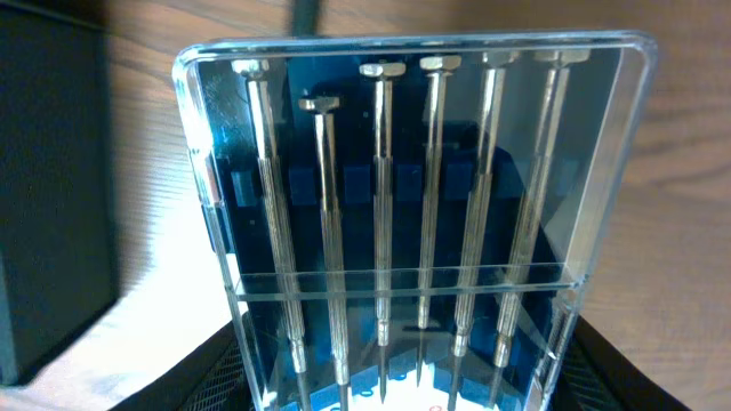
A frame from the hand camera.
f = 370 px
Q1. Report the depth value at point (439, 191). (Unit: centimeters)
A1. 6.7 cm.

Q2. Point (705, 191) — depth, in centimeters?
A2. 24.2 cm.

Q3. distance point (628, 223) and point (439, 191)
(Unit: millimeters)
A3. 245 mm.

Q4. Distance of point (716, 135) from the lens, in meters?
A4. 0.231 m.

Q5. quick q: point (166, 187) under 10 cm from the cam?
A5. No.

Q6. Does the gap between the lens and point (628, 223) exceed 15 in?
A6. No.

